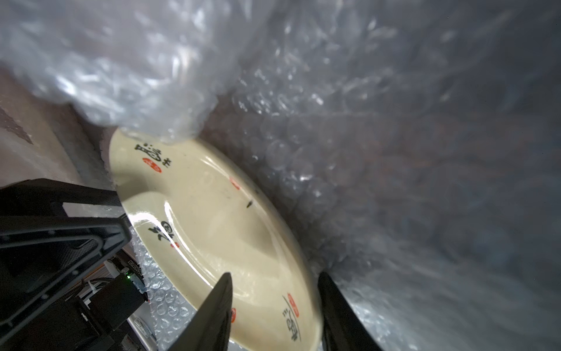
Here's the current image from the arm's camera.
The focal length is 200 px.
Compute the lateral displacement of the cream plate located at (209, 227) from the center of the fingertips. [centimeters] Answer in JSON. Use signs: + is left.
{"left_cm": 4.5}
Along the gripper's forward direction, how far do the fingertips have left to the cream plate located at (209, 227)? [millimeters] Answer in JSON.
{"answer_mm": 39}
